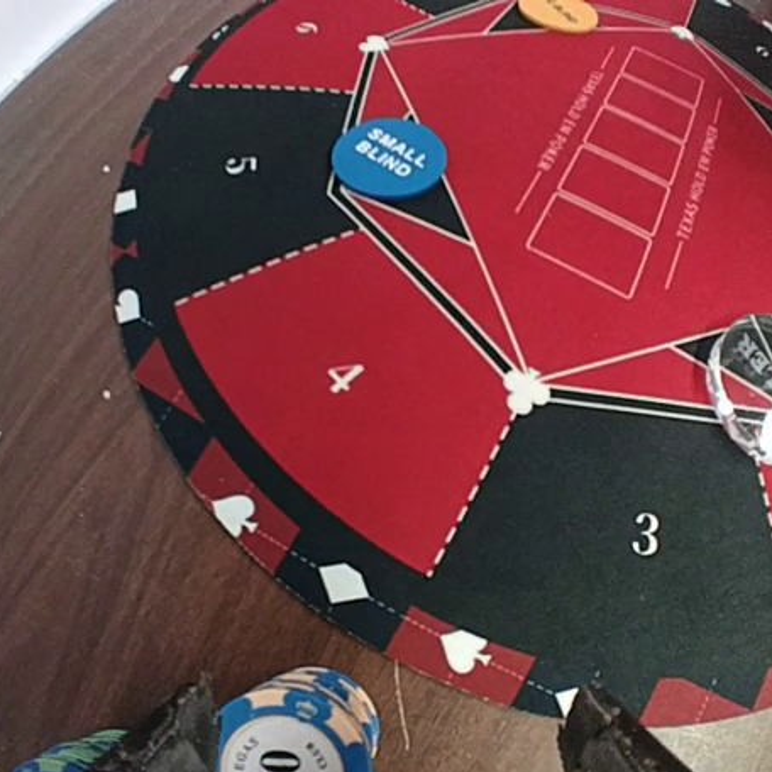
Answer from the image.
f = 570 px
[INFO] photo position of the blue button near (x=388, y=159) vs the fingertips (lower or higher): Higher
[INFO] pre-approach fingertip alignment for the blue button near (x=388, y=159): Left: 1 mm, up: 96 mm
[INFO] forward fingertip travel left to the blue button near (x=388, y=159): 185 mm
